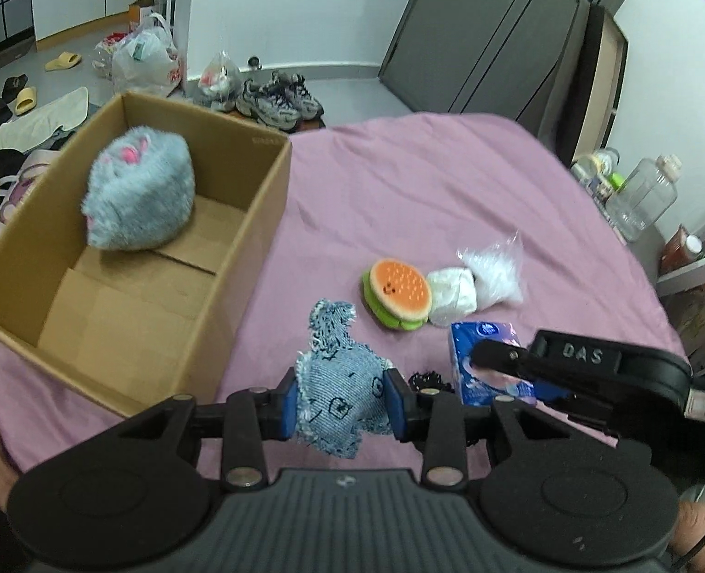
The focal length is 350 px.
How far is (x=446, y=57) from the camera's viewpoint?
3.602 feet

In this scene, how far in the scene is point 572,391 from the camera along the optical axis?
12.6 centimetres

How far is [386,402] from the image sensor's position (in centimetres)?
13.3

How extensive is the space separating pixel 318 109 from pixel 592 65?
2.748 ft

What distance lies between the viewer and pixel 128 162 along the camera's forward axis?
7.58 inches

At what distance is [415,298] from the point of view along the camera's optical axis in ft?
0.843

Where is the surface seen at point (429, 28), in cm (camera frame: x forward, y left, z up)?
(108.1, -32.0, 104.8)

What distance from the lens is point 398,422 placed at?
104 millimetres

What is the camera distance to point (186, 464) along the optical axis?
0.057 metres

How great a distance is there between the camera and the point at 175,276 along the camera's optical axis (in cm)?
23.7

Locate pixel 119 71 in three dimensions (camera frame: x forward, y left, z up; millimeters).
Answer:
(753, 748, 708)

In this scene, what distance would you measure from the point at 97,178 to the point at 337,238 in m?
0.205

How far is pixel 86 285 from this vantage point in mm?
205

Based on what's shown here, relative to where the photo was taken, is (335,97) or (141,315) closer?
(141,315)

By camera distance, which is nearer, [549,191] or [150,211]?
[150,211]

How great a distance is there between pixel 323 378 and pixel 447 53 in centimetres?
139.2

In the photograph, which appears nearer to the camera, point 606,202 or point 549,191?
point 549,191

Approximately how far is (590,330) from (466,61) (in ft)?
3.774

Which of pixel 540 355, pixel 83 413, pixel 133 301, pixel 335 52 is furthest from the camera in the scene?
pixel 335 52

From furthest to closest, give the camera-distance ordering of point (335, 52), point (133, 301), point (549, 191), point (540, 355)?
point (335, 52) > point (549, 191) > point (133, 301) > point (540, 355)

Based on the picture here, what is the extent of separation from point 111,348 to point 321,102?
4.070 ft

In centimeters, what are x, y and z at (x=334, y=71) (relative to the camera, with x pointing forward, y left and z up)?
(125.4, 7.1, 91.6)

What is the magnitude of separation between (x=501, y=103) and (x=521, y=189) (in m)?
0.842
